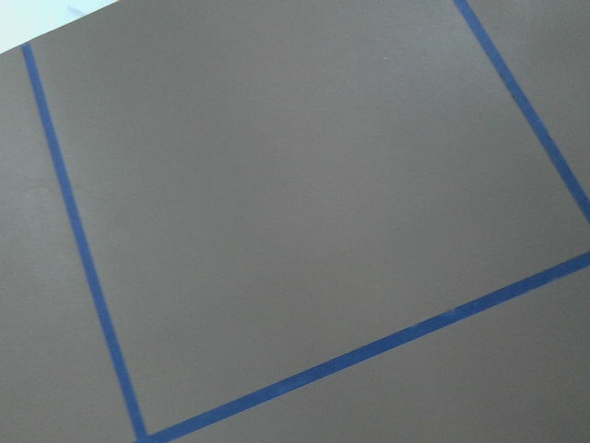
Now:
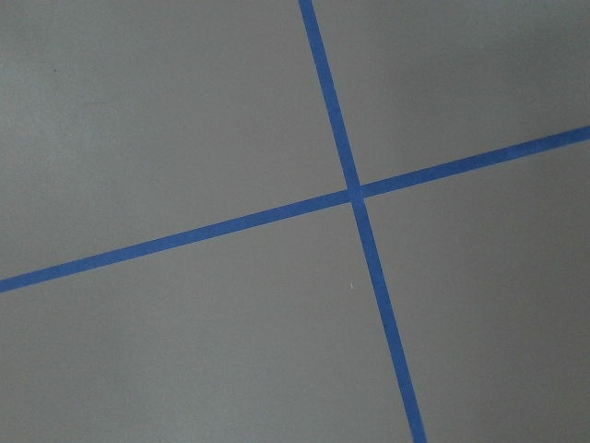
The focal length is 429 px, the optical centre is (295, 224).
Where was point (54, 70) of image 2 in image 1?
out of view
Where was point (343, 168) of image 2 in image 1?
[131, 419]
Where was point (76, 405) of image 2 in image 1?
out of view
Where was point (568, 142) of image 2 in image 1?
[329, 372]
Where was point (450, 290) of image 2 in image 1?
out of view
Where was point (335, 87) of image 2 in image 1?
[121, 342]
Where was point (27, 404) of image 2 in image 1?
out of view
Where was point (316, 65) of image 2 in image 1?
[104, 323]
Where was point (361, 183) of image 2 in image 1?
[148, 433]
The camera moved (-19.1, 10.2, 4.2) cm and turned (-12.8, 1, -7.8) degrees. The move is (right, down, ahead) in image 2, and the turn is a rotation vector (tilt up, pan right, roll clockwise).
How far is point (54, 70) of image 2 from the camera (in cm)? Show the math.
In image 1: out of view, so can't triangulate
Estimated depth ≈ 34.9 cm
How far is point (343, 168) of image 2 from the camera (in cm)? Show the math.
In image 1: (131, 419)
Lens distortion: small
With the camera's turn undone = (131, 419) rotated by (12.8, -1, 7.8) degrees = (116, 291)
Disparity in x = 116 - 343 = -227 px
Pixels from centre = 116 - 295 = -179 px
Depth = (focal length * move right - pixels from centre * move ahead) / disparity = (429 * (-19.1) - (-179) * 4.2) / (-227) = (-8193.9 - (-751.8)) / (-227) = -7442.1 / (-227) = 32.8 cm
